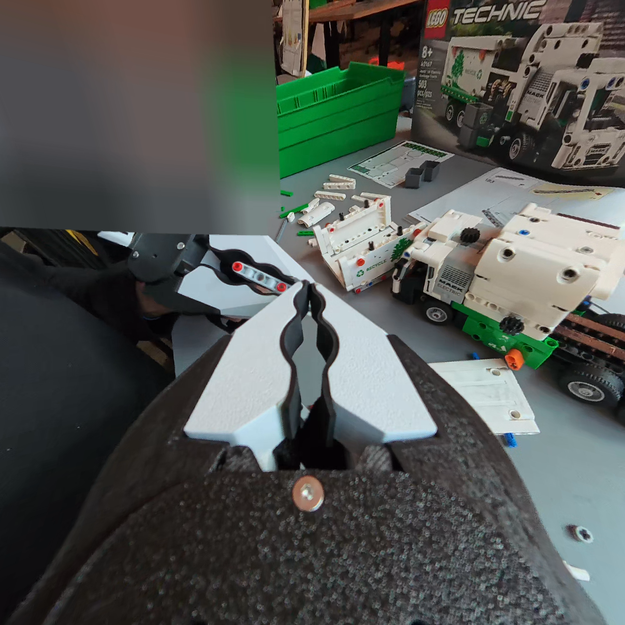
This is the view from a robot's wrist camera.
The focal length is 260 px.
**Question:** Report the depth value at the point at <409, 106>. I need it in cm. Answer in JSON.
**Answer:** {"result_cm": 61.0}

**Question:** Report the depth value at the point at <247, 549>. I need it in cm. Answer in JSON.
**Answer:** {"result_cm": 4.3}

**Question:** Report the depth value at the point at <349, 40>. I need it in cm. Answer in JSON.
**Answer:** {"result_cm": 457.5}

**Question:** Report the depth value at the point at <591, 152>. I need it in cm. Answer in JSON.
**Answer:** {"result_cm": 30.9}

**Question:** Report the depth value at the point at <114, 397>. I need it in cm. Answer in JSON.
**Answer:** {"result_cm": 22.5}

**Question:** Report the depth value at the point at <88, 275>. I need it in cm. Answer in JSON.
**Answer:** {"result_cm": 28.1}

